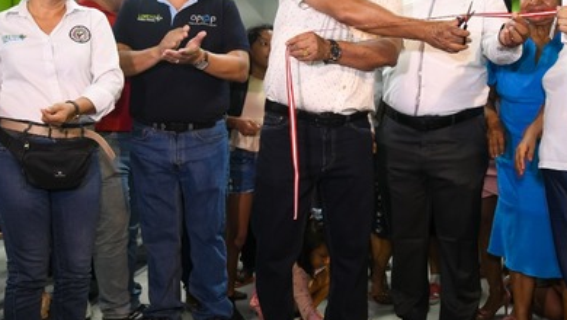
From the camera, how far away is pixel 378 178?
2843 millimetres

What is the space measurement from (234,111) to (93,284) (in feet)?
4.03

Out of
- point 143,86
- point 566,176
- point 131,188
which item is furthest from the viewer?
point 131,188

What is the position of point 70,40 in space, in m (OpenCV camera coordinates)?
(-0.73, -0.41, 2.46)

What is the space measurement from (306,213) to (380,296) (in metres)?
1.48

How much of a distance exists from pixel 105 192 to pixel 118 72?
2.58 feet

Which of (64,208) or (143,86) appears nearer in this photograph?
(64,208)

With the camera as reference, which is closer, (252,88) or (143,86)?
(143,86)

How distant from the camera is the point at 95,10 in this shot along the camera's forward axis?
257 centimetres

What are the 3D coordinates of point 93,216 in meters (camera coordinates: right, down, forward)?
(-0.66, 0.19, 2.52)

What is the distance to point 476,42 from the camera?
8.94 feet

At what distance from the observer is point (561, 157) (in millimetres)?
2305

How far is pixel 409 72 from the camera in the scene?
9.02ft

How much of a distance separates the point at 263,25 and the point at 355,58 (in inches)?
82.8

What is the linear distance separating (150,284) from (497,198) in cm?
166

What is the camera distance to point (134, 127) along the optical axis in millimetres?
3009

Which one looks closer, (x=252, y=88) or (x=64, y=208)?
(x=64, y=208)

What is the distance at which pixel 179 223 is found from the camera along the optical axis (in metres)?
3.02

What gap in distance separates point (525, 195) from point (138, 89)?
1.69 m

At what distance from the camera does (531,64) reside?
2.95 m

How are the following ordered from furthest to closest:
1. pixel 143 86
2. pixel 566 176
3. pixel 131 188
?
pixel 131 188, pixel 143 86, pixel 566 176

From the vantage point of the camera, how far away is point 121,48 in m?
2.97

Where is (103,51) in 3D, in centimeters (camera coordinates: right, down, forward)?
(-63, -38, 254)
